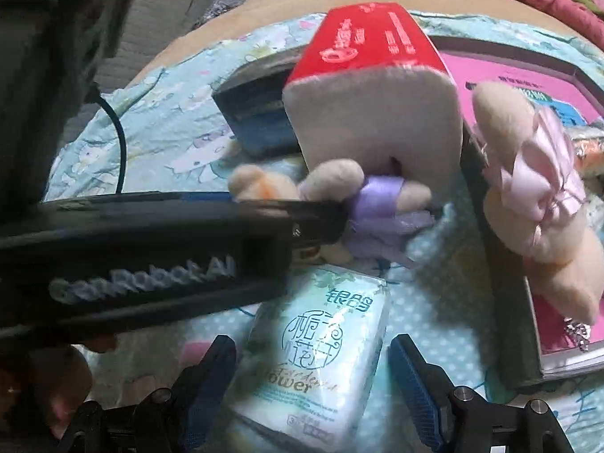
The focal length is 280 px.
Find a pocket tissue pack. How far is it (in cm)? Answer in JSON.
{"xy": [306, 371], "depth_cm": 9.9}
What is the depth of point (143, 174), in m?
0.250
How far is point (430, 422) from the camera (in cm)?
7.0
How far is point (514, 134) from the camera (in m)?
0.063
